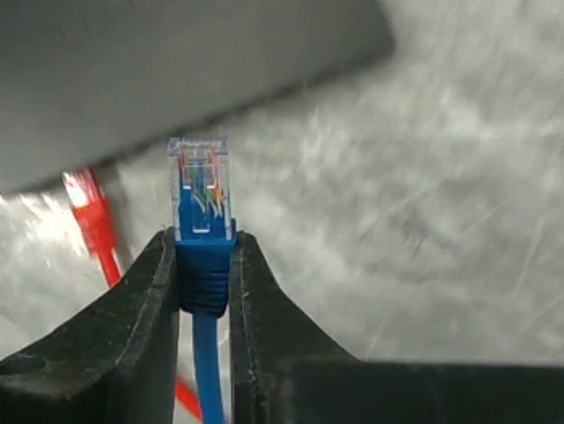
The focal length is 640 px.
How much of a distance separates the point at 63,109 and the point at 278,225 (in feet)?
0.31

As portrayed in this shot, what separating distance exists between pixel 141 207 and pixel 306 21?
0.325 feet

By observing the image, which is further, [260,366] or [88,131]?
[88,131]

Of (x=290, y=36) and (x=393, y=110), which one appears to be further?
(x=393, y=110)

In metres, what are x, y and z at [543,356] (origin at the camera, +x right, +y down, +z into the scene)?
(0.100, 0.055, 0.256)

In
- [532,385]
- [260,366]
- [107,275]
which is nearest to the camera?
[532,385]

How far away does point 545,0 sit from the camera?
0.818ft

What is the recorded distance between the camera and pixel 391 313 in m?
0.26

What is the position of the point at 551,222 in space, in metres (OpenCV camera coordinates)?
(0.103, 0.004, 0.253)

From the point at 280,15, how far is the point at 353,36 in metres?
0.03

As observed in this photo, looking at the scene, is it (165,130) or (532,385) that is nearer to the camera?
(532,385)

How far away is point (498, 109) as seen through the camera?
252 mm

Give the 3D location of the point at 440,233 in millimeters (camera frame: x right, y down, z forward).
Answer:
(61, 8, 255)

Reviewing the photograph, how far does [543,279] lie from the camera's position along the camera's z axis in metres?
0.25

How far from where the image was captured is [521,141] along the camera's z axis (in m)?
0.25

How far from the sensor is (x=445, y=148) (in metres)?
0.25

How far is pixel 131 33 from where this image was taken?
0.23 meters

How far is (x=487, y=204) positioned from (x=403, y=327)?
0.06m

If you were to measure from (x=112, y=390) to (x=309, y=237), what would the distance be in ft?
0.64

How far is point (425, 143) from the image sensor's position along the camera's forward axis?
0.25 meters

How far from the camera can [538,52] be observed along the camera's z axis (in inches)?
9.85

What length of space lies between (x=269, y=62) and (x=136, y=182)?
0.07 meters

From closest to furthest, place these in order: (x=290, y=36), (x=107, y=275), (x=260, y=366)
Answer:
(x=260, y=366) < (x=290, y=36) < (x=107, y=275)
